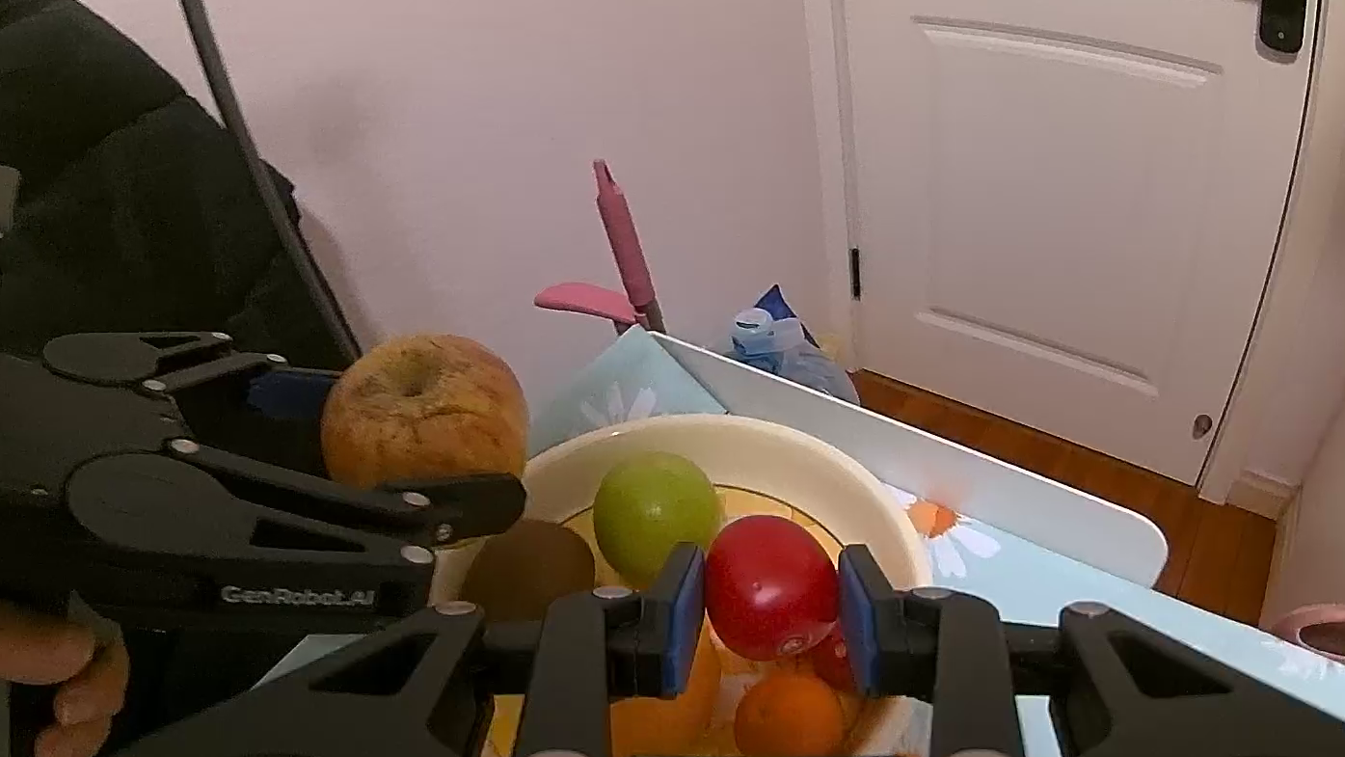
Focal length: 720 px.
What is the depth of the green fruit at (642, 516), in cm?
28.8
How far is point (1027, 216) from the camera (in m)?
1.12
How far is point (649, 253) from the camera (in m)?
1.03
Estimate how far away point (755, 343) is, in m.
0.94
